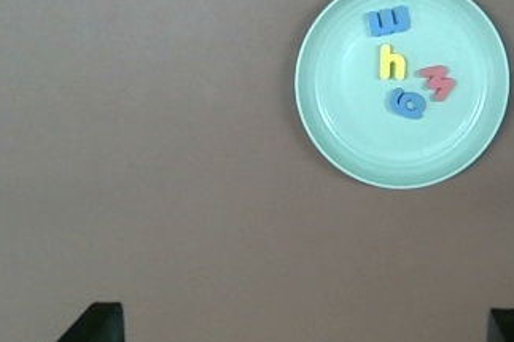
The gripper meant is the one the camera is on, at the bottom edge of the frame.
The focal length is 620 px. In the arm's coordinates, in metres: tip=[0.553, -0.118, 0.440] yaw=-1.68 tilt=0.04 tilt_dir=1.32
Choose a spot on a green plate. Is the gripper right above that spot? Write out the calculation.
Green plate: pixel (363, 126)
Spot straight below the gripper: (352, 131)
Error right in the image ≈ 0.010 m
Error up in the image ≈ 0.005 m
Image right, in the arm's axes = (cos(yaw), sin(yaw)) = (cos(-1.68), sin(-1.68)) = (-0.109, -0.994)
Image up, in the arm's axes = (-sin(yaw), cos(yaw)) = (0.994, -0.109)
Move = error right × image right + error up × image up = 0.010 × (-0.109, -0.994) + 0.005 × (0.994, -0.109) = (0.004, -0.010) m
Goal = tip + move = (0.553, -0.118) + (0.004, -0.010) = (0.557, -0.128) m
Length of the move = √(0.004² + (-0.010)²) = 0.011 m
Lined up (within 0.02 m)? 0.011 < 0.02, so yes
